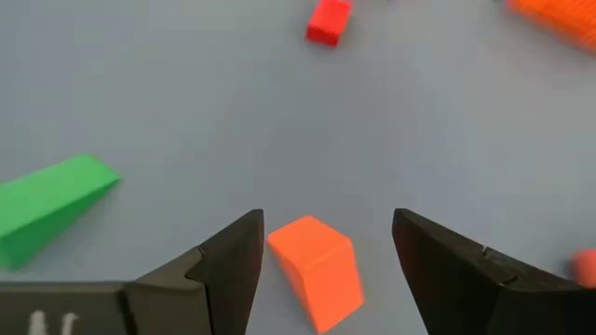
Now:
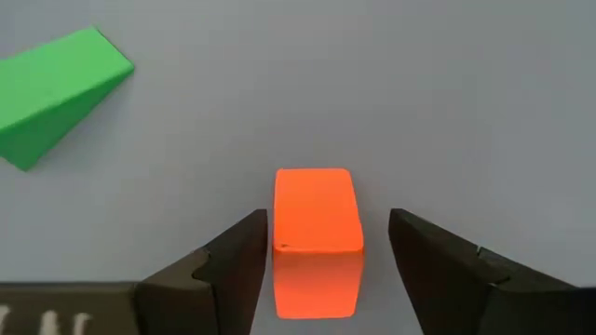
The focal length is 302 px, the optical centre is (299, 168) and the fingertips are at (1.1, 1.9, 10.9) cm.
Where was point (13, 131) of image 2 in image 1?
[13, 235]
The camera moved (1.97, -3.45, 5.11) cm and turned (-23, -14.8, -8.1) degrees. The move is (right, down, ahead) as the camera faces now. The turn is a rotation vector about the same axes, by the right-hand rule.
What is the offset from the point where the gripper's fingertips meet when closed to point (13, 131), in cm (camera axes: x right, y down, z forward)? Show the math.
Match in image 1: (13, 235)
Lens distortion: small
Without the rotation = (13, 235) rotated by (23, 14.8, 8.1) degrees = (133, 81)
Disparity in x = 133 - 13 = 120 px
Pixels from centre = 133 - 299 = -166 px
Depth = (focal length * move right - pixels from centre * move ahead) / disparity = (302 * 1.97 - (-166) * 5.11) / 120 = (594.94 - (-848.26)) / 120 = 1443.2 / 120 = 12.0 cm
Right of the camera = (x - centre x) * depth / focal length = (13 - 299) * 12.0 / 302 = -11.4 cm
Down from the camera = (y - centre y) * depth / focal length = (131 - 168) * 12.0 / 302 = -1.5 cm
Offset = (right, down, depth) - fingertips = (-11.4, -1.5, 12.0) - (1.1, 1.9, 10.9) = (-12.5, -3.4, 1.1) cm
Between the fingers? no
